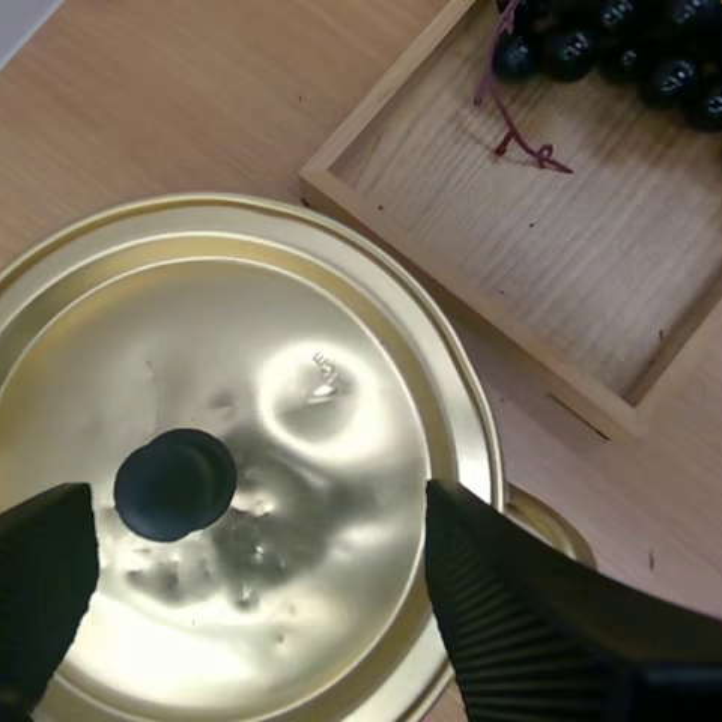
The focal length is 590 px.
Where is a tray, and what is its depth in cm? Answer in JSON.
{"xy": [606, 271], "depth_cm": 23.2}
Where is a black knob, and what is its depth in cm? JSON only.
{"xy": [176, 485], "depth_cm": 13.7}
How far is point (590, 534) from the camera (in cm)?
22.7
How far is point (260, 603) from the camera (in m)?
0.158
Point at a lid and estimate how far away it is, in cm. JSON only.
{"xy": [245, 322], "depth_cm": 17.2}
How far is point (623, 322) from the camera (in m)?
0.229
